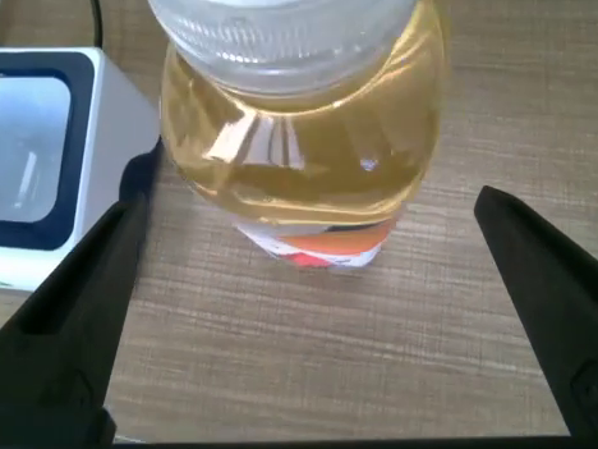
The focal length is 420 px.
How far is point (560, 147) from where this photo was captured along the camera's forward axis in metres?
0.225

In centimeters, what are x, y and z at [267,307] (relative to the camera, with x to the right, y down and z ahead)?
(-1.7, 4.3, 21.8)

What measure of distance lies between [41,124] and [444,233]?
20.3 cm

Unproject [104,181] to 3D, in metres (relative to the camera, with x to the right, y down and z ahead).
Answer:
(-0.088, -0.020, 0.184)

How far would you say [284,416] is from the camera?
0.203 m

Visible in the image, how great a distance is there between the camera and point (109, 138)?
0.187 m

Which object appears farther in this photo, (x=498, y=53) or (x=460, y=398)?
(x=498, y=53)

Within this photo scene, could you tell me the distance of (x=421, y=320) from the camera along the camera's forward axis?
209mm

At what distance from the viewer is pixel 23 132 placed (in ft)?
0.621

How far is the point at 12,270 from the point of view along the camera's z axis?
0.181m

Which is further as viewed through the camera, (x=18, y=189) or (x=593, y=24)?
(x=593, y=24)

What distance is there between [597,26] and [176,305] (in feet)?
0.917

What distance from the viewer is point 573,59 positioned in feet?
0.782

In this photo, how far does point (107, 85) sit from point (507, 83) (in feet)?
0.687

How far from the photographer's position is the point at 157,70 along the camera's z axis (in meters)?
0.261

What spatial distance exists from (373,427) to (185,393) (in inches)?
3.70

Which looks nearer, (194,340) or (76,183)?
(76,183)

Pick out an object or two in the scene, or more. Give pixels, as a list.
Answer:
- bottle (298, 137)
